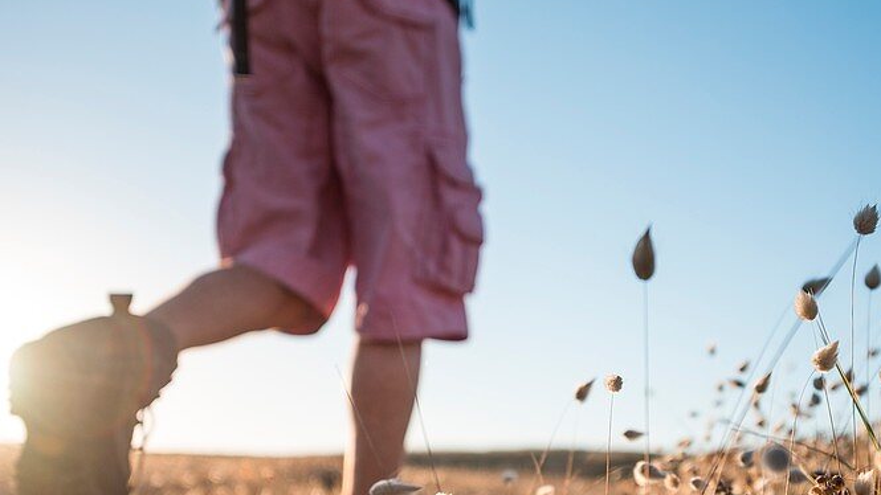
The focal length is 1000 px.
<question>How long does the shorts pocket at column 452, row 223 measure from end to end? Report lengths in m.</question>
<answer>0.20 m</answer>
